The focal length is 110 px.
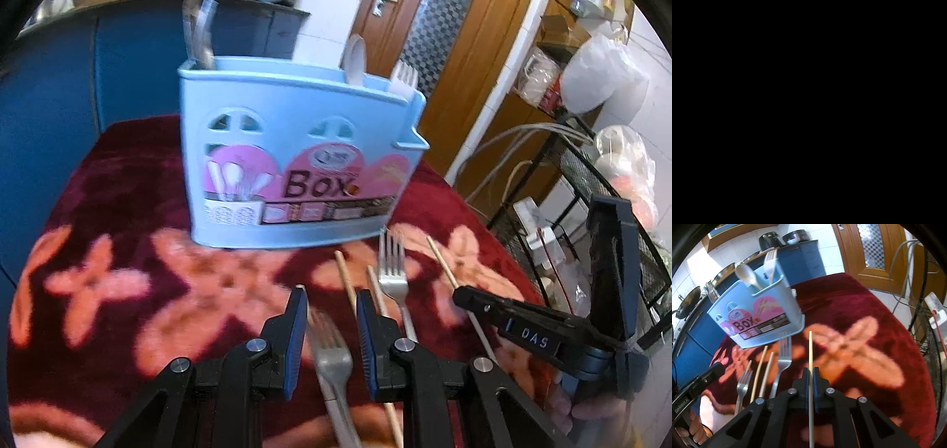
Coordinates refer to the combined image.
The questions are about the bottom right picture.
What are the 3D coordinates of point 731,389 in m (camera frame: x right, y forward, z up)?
(-0.166, 0.162, -0.096)

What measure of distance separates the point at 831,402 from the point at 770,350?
0.517 feet

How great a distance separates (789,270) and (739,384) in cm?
101.9

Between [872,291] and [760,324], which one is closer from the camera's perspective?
[760,324]

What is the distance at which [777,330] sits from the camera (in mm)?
196

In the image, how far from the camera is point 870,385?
3.97 inches

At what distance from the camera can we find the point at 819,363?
14.4 cm

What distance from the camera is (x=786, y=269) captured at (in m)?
0.778

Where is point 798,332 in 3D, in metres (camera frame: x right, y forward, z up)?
(-0.022, 0.205, 0.021)

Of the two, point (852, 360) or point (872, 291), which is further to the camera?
point (872, 291)

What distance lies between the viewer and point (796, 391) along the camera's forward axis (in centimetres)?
7.7

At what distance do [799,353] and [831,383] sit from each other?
0.073 metres

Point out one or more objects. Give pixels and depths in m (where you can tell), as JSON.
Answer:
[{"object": "red flowered cloth", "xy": [869, 307], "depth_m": 0.189}, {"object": "single chopstick", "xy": [810, 351]}]

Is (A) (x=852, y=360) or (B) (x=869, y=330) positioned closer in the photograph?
(A) (x=852, y=360)

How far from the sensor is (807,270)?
3.313 feet

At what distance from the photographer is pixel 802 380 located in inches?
3.67

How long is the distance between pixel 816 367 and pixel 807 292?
0.275 meters

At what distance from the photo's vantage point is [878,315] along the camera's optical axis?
0.554 feet
